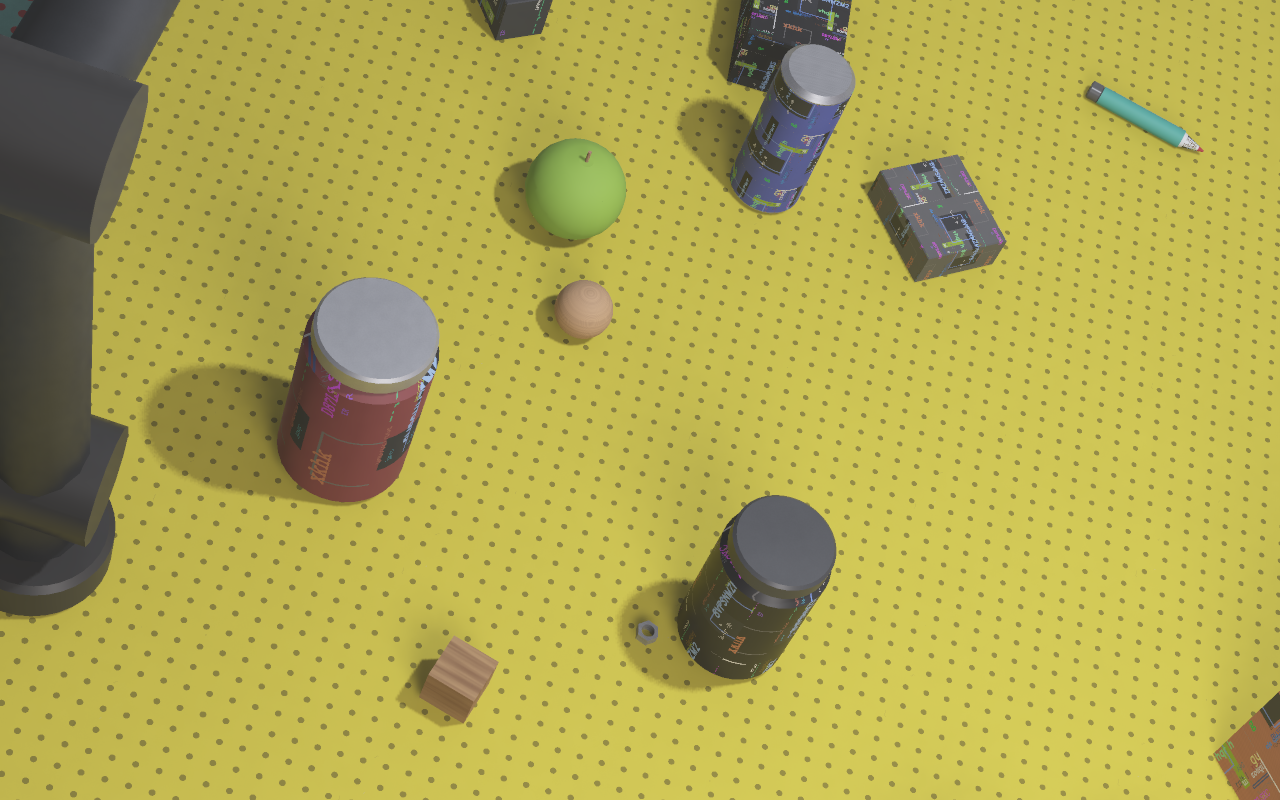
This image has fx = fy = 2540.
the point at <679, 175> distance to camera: 182 cm
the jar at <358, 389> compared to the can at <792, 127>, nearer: the jar
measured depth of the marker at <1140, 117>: 196 cm
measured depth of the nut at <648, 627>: 162 cm
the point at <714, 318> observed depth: 176 cm
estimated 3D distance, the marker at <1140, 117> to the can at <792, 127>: 35 cm
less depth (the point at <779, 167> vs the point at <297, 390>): the point at <297, 390>
